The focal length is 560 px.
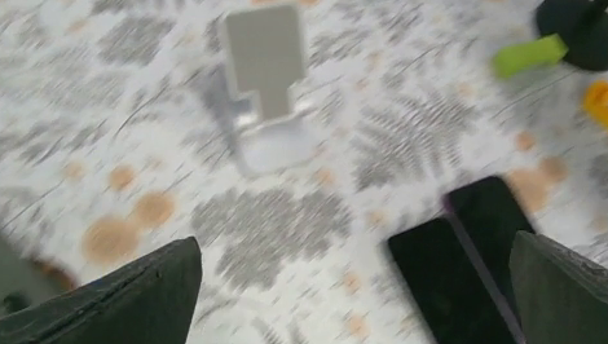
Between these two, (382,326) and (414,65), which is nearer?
(382,326)

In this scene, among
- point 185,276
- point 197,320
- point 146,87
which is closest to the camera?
point 185,276

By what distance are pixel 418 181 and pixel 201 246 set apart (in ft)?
0.649

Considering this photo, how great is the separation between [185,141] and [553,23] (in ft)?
1.391

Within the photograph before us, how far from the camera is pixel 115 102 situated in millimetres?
500

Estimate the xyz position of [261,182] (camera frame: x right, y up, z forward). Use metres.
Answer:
(-0.034, -0.010, 0.480)

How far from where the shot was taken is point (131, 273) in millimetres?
112

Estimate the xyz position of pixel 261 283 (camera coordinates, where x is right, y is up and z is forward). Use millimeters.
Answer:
(-31, -87, 439)

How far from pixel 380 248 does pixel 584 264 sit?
1.176 feet

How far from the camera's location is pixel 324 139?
1.668ft

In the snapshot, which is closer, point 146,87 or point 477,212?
point 477,212

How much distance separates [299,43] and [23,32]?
26.1 centimetres

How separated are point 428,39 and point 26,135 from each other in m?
0.390

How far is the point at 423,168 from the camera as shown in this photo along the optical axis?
508 millimetres

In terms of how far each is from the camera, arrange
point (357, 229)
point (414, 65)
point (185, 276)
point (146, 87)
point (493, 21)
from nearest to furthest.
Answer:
point (185, 276)
point (357, 229)
point (146, 87)
point (414, 65)
point (493, 21)

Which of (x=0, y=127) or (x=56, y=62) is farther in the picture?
(x=56, y=62)

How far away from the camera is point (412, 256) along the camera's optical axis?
0.454m

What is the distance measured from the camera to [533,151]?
0.532m

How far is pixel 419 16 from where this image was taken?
1.966ft

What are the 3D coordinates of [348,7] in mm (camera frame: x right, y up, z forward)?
(49, 175, 592)

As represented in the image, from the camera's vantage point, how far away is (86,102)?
0.497m

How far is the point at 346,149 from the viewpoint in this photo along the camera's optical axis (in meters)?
0.506

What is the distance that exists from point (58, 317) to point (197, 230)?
366 mm
